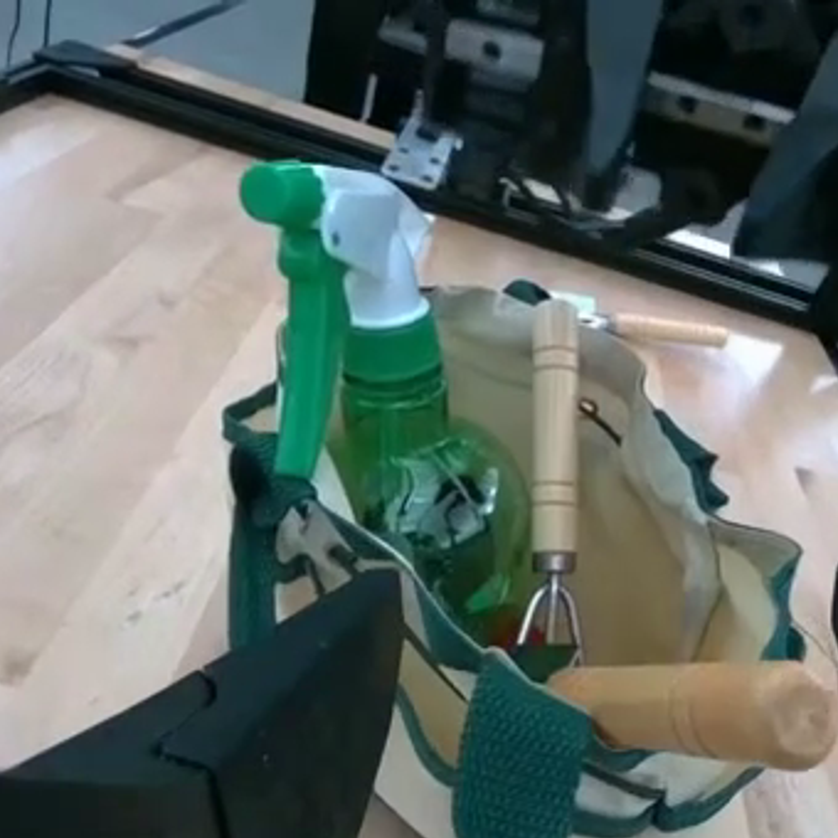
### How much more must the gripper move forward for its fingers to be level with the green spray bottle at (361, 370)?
5 inches in the pointing direction.

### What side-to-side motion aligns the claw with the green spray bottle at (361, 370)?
Around 2 inches left.

